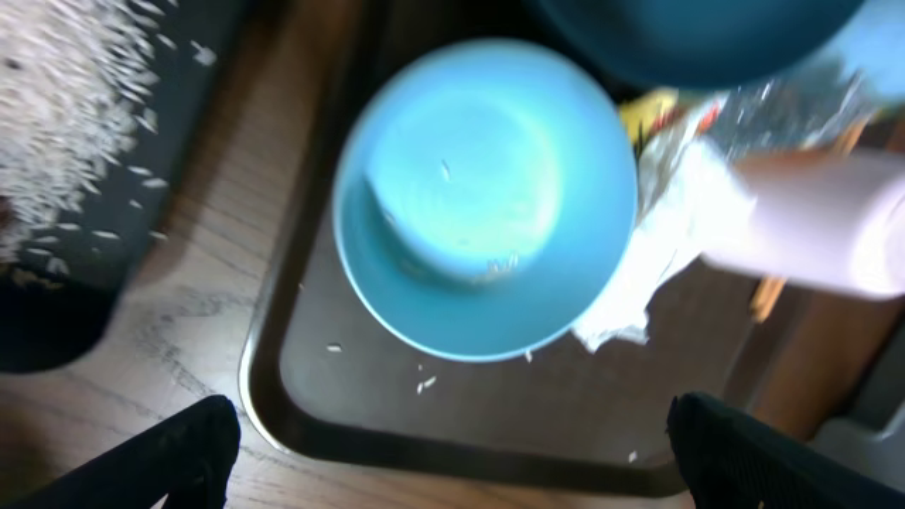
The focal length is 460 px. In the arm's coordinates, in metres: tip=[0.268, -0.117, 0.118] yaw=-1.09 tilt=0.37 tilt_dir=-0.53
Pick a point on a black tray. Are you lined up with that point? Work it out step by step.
Black tray: pixel (54, 308)
Going straight down, the gripper lands at: (379, 279)
Error right in the image ≈ -0.123 m
Error up in the image ≈ -0.011 m
Image right, in the arm's axes = (cos(yaw), sin(yaw)) = (cos(-1.09), sin(-1.09)) = (0.462, -0.887)
Image up, in the arm's axes = (-sin(yaw), cos(yaw)) = (0.887, 0.462)
Move = error right × image right + error up × image up = -0.123 × (0.462, -0.887) + (-0.011) × (0.887, 0.462) = (-0.067, 0.104) m
New position = tip + move = (0.268, -0.117) + (-0.067, 0.104) = (0.201, -0.013) m
Distance to move = √((-0.067)² + 0.104²) = 0.124 m
Lined up (within 0.02 m)? 0.124 ≥ 0.02, so no
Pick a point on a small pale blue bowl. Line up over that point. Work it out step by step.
Small pale blue bowl: pixel (485, 190)
Going straight down, the gripper lands at: (379, 279)
Error right in the image ≈ 0.054 m
Error up in the image ≈ 0.030 m
Image right, in the arm's axes = (cos(yaw), sin(yaw)) = (cos(-1.09), sin(-1.09)) = (0.462, -0.887)
Image up, in the arm's axes = (-sin(yaw), cos(yaw)) = (0.887, 0.462)
Move = error right × image right + error up × image up = 0.054 × (0.462, -0.887) + 0.030 × (0.887, 0.462) = (0.052, -0.034) m
New position = tip + move = (0.268, -0.117) + (0.052, -0.034) = (0.320, -0.151) m
Distance to move = √(0.052² + (-0.034)²) = 0.062 m
Lined up before moving (within 0.02 m)? 0.062 ≥ 0.02, so no
